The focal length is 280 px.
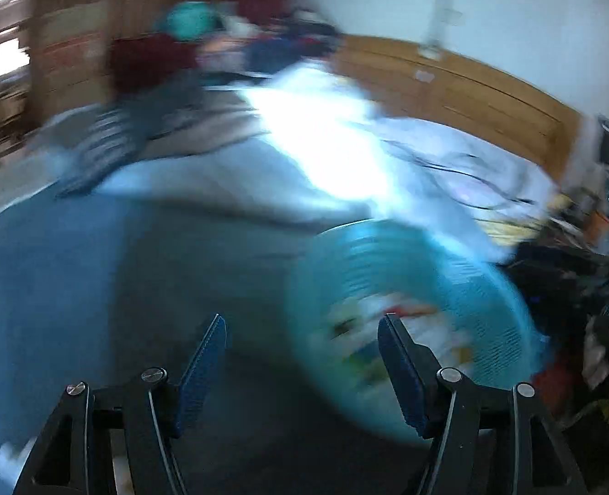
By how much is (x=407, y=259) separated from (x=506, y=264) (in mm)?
351

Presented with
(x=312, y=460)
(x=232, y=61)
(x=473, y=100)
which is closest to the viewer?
(x=312, y=460)

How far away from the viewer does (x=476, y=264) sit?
0.42m

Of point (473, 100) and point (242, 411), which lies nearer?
point (242, 411)

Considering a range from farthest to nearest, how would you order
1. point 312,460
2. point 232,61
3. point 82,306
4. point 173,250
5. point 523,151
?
point 232,61 → point 523,151 → point 173,250 → point 82,306 → point 312,460

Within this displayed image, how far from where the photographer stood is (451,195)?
25.40 inches

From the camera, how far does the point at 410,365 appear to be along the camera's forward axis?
83 millimetres

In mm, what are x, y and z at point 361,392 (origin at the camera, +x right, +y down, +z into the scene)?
(66, 165, 286)

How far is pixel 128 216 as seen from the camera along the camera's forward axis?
541 mm

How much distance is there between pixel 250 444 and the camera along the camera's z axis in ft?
0.82

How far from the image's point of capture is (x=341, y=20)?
4.466ft

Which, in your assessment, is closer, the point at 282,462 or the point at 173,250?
the point at 282,462

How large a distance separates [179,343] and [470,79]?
4.886 feet

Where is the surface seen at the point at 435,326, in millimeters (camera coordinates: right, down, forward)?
(205, 124, 395)

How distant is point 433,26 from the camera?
39.68 inches

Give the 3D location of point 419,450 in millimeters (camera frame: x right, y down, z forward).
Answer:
(144, 252, 260)

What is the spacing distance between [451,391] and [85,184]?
33.23 inches

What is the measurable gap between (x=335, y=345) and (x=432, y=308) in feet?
0.72

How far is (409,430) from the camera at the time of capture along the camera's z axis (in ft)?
0.66

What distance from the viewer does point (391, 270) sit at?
48.5cm

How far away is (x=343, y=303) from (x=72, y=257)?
1.706ft

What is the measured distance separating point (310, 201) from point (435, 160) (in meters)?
0.49

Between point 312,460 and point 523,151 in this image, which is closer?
point 312,460
